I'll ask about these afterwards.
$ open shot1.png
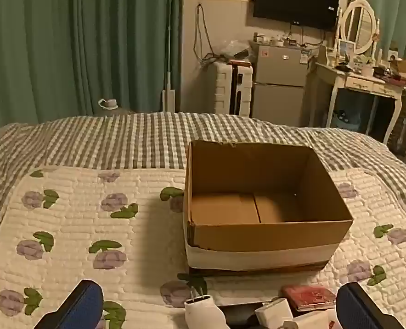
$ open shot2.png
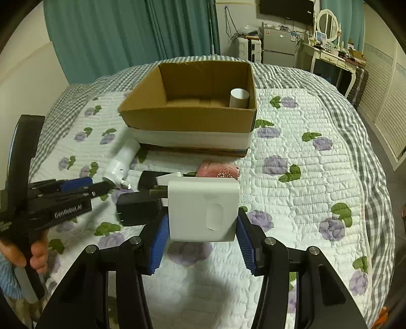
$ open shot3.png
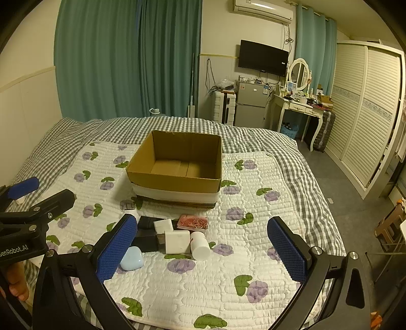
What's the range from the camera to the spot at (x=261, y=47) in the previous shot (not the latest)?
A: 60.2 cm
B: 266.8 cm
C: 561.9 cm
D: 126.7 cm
D: 126.7 cm
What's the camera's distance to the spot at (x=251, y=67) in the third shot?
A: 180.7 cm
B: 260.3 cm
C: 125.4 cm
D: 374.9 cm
A: 180.7 cm
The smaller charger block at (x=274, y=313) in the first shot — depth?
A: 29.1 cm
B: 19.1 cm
A: 29.1 cm
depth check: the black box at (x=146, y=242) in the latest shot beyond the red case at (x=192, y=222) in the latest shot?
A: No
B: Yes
A: No
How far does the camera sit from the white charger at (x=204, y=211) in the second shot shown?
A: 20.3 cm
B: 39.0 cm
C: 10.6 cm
C: 10.6 cm
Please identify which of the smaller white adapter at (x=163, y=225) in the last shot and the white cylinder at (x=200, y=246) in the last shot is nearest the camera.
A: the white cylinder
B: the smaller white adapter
A: the white cylinder
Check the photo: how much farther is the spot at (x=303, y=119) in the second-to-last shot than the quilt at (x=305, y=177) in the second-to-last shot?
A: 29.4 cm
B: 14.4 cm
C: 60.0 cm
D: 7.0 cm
D: 7.0 cm
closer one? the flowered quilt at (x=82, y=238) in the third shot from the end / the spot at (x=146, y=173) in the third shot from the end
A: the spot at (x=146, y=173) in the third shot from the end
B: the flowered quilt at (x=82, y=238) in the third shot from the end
B: the flowered quilt at (x=82, y=238) in the third shot from the end
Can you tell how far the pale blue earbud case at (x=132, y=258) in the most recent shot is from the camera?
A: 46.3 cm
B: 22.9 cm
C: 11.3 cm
B: 22.9 cm
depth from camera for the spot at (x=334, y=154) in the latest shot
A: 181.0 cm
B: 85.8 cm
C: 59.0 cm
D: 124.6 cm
A: 181.0 cm
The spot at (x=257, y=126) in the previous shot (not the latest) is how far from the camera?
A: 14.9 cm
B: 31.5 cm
B: 31.5 cm
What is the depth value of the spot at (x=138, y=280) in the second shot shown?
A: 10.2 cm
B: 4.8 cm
B: 4.8 cm
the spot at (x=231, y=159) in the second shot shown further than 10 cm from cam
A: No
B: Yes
B: Yes
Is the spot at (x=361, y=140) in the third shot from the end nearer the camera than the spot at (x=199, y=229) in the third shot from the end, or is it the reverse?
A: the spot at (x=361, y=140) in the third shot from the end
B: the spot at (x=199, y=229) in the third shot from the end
B: the spot at (x=199, y=229) in the third shot from the end
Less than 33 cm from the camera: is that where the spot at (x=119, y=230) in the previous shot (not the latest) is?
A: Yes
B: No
A: Yes
